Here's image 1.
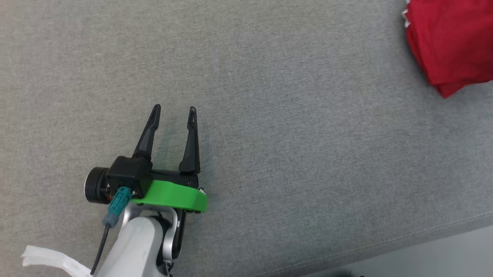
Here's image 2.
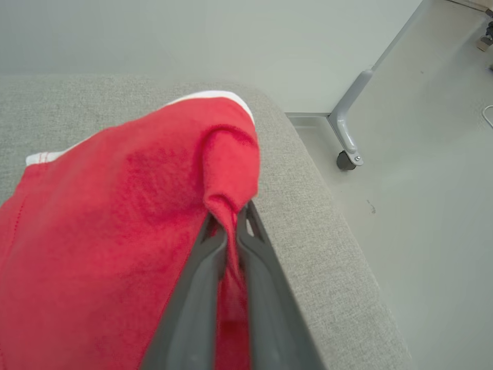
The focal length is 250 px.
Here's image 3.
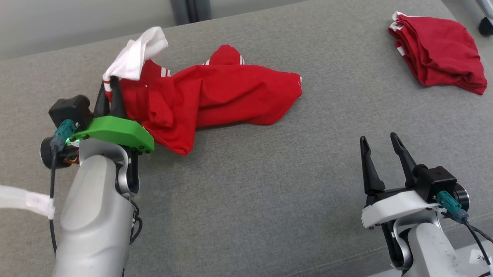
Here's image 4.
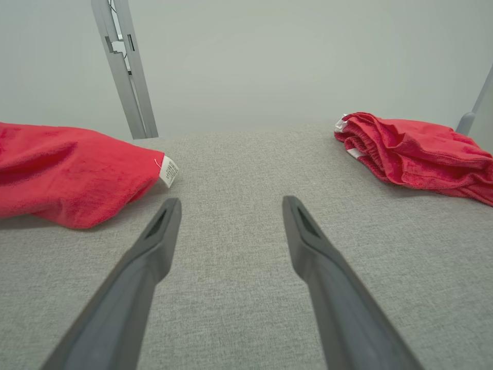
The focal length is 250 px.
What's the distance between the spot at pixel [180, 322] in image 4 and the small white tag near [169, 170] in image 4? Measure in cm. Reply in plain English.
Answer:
The real-world distance between the spot at pixel [180, 322] in image 4 and the small white tag near [169, 170] in image 4 is approximately 14.8cm.
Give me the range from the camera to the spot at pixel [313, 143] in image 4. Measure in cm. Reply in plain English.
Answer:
Relative to the camera, the spot at pixel [313, 143] in image 4 sits at a depth of 37.9cm.
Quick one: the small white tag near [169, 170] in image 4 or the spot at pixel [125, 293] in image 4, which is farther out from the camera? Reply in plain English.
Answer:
Of the spot at pixel [125, 293] in image 4 and the small white tag near [169, 170] in image 4, the one with the larger depth is the small white tag near [169, 170] in image 4.
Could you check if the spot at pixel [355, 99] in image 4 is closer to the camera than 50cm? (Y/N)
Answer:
N
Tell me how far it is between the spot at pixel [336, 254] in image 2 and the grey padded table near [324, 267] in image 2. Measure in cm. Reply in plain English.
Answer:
The grey padded table near [324, 267] in image 2 lies at a distance from the spot at pixel [336, 254] in image 2 of about 2.0cm.
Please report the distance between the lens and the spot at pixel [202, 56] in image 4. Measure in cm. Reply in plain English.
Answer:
The spot at pixel [202, 56] in image 4 appears at a camera distance of 61.7cm.
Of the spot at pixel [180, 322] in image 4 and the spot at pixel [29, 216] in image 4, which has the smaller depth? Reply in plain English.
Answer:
The nearer to the camera, of the spot at pixel [180, 322] in image 4 and the spot at pixel [29, 216] in image 4, is the spot at pixel [180, 322] in image 4.
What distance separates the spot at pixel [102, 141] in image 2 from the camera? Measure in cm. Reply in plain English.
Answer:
The photo places the spot at pixel [102, 141] in image 2 at a depth of 13.5cm.
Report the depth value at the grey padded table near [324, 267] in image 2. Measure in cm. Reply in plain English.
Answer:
The distance between the lens and the grey padded table near [324, 267] in image 2 is 22.2cm.
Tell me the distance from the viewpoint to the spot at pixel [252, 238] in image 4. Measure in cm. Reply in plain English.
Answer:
The camera sees the spot at pixel [252, 238] in image 4 at a depth of 22.4cm.
